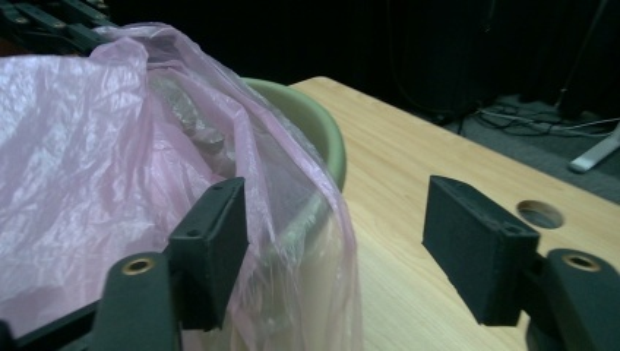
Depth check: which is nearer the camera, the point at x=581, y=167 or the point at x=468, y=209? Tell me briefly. The point at x=468, y=209, it seems.
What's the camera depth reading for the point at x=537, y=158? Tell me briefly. Depth: 5.1 ft.
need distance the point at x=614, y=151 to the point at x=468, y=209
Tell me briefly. Around 6.8 ft, point to point.
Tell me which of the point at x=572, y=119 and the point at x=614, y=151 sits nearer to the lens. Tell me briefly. The point at x=614, y=151 sits closer.
